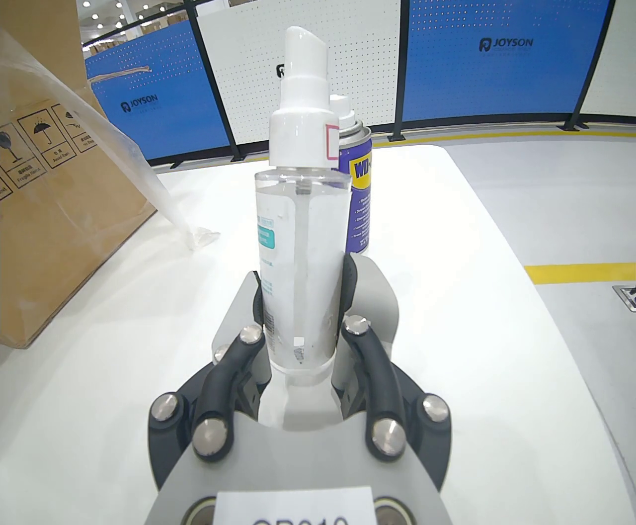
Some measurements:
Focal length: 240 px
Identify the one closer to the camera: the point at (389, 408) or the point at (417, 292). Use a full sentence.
Looking at the point at (389, 408) and the point at (417, 292), the camera sits closer to the point at (389, 408).
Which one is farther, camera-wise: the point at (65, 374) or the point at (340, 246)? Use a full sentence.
Checking the point at (65, 374) against the point at (340, 246), the farther from the camera turns out to be the point at (65, 374).
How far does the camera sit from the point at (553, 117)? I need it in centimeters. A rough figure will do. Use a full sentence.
The range from the camera to the point at (553, 117) is 177 centimeters.
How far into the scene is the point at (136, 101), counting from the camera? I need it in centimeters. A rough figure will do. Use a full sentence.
The point at (136, 101) appears at a camera distance of 193 centimeters.
